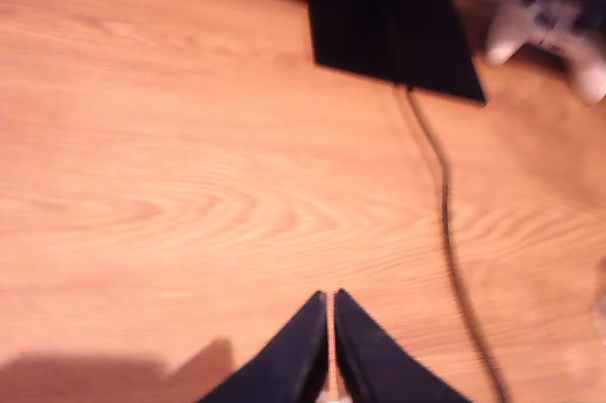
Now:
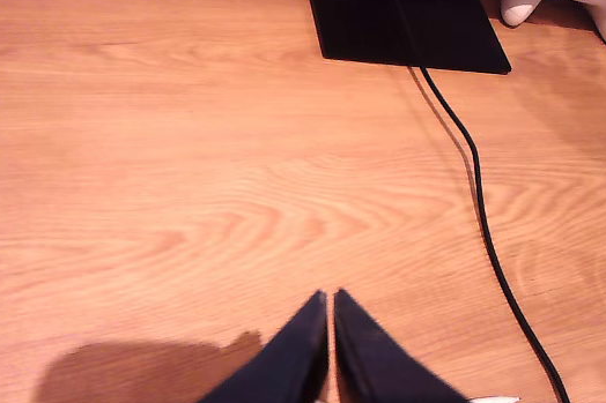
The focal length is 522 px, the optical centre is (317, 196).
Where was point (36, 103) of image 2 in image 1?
[32, 63]
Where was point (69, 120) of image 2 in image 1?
[63, 85]
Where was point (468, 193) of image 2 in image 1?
[436, 208]
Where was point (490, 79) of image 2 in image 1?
[467, 109]
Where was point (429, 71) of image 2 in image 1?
[412, 93]
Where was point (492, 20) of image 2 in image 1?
[474, 58]
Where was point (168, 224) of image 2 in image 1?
[147, 195]
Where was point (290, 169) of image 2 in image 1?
[272, 162]
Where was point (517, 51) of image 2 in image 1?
[494, 89]
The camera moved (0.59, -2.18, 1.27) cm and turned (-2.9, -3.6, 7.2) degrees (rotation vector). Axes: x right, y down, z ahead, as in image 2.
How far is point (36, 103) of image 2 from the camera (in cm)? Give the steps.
In image 1: (32, 63)
Lens distortion: small
Corrected for the turn = (32, 63) rotated by (2.9, 3.6, -7.2) degrees = (54, 74)
Disparity in y = 74 - 103 = -29 px
Pixels from centre = 74 - 196 = -122 px
Depth = (focal length * move down - pixels from centre * move ahead) / disparity = (522 * (-2.18) - (-122) * 1.27) / (-29) = (-1137.96 - (-154.94)) / (-29) = -983.02 / (-29) = 33.9 cm
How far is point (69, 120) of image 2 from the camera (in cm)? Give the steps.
In image 1: (63, 85)
Lens distortion: small
Corrected for the turn = (63, 85) rotated by (2.9, 3.6, -7.2) degrees = (87, 91)
Disparity in y = 91 - 120 = -29 px
Pixels from centre = 91 - 196 = -105 px
Depth = (focal length * move down - pixels from centre * move ahead) / disparity = (522 * (-2.18) - (-105) * 1.27) / (-29) = (-1137.96 - (-133.35)) / (-29) = -1004.61 / (-29) = 34.6 cm
